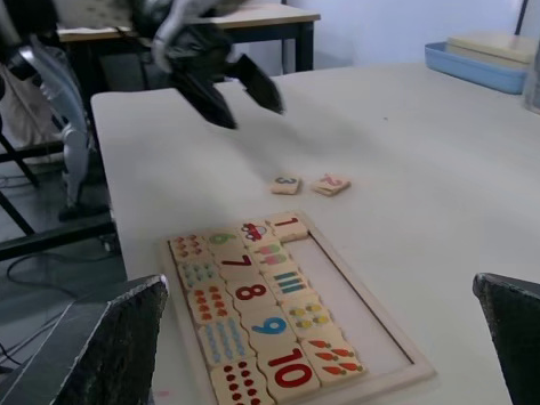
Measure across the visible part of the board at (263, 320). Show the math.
True size ≈ 12.6 cm
Edge pixels: (186, 347), (362, 286)
Apparent size = sqrt((362 - 186)^2 + (347 - 286)^2) = 186 px
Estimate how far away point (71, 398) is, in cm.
6.0
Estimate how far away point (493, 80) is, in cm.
68.6
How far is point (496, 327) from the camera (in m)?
0.093
